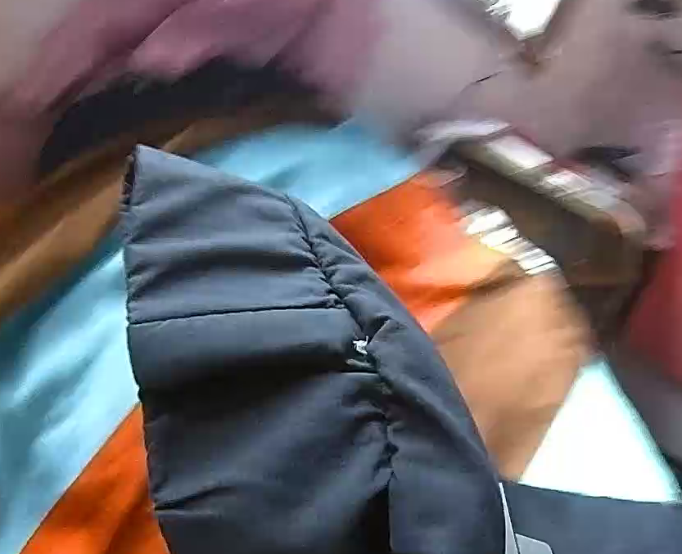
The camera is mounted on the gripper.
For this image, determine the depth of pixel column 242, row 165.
about 49 centimeters
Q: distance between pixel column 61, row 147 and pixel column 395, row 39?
about 57 centimeters
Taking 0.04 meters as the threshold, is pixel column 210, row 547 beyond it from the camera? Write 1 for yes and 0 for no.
1
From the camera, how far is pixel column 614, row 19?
about 117 centimeters
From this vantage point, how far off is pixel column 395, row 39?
about 79 centimeters
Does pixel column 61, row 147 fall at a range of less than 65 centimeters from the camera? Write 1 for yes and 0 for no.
1
